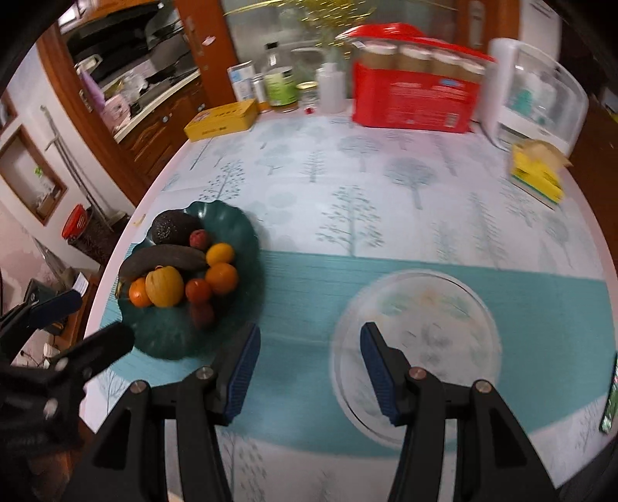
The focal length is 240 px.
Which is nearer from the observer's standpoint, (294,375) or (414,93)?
(294,375)

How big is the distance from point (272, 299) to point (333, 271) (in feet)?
0.25

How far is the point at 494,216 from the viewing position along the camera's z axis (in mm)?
282

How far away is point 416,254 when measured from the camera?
270 millimetres

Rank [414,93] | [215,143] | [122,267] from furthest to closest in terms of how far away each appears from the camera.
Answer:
[215,143] → [414,93] → [122,267]

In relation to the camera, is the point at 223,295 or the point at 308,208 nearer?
the point at 223,295

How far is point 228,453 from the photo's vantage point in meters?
0.18

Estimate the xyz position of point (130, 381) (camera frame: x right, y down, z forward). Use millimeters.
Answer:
(-251, 161, 229)

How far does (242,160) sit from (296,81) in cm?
26.4

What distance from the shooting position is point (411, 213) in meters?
0.30

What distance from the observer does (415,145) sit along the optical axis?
0.38 metres

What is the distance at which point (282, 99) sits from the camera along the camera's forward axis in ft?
1.52

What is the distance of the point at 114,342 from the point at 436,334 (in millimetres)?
271

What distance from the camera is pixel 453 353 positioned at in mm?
208

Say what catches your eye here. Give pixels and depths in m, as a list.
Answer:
- dark green scalloped plate [166,340]: 0.239 m

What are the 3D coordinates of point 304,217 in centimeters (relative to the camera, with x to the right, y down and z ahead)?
(-0.8, -6.7, 31.9)

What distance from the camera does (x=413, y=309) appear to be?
239 millimetres

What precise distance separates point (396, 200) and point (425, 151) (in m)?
0.16
